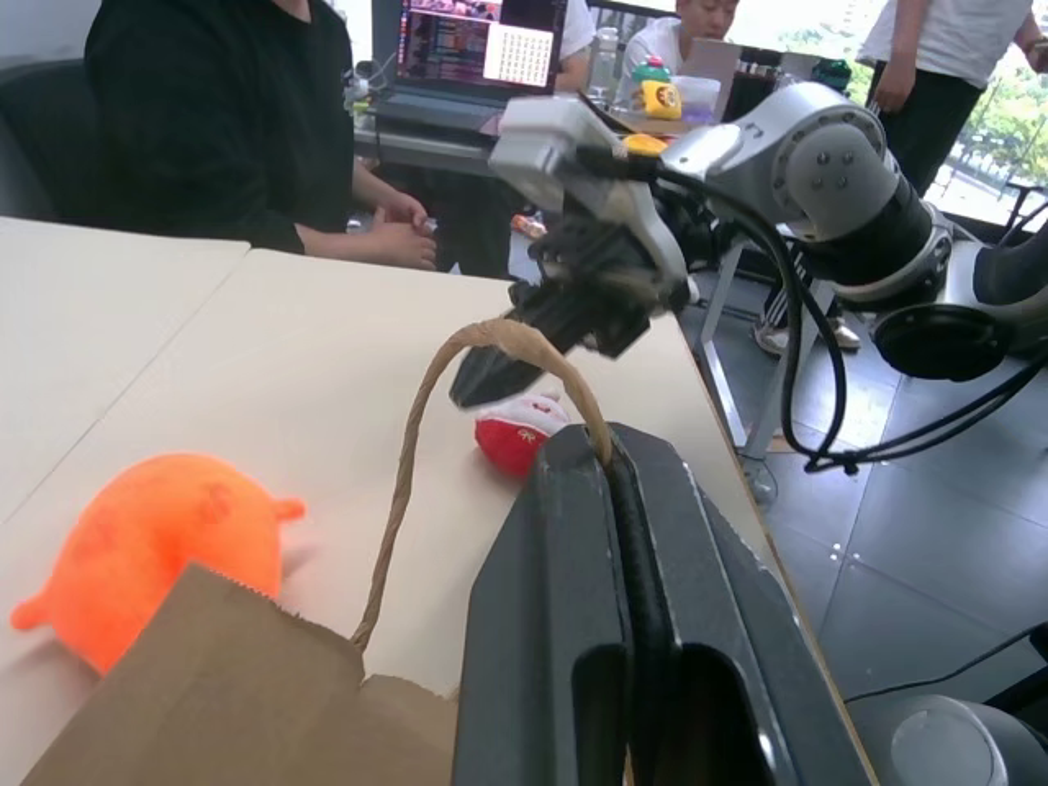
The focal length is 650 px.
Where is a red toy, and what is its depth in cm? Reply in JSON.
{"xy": [511, 433], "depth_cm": 36.8}
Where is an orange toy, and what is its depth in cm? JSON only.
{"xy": [172, 511], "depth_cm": 26.8}
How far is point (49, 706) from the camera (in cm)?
24.0
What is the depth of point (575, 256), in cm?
28.3
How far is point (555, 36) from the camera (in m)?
1.030
